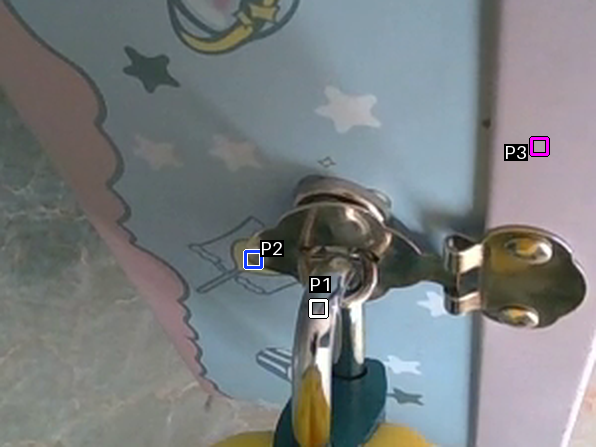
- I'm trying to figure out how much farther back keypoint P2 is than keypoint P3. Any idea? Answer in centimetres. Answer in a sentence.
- The distance from the camera to keypoint P2 minus the distance to keypoint P3 comes out to 2.7 centimeters.
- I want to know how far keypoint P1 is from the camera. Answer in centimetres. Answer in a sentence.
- Keypoint P1 has a depth from the camera of 8.2 centimeters.
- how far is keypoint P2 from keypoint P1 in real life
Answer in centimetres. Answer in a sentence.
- Keypoint P2 lies at a distance from keypoint P1 of about 1.9 centimeters.
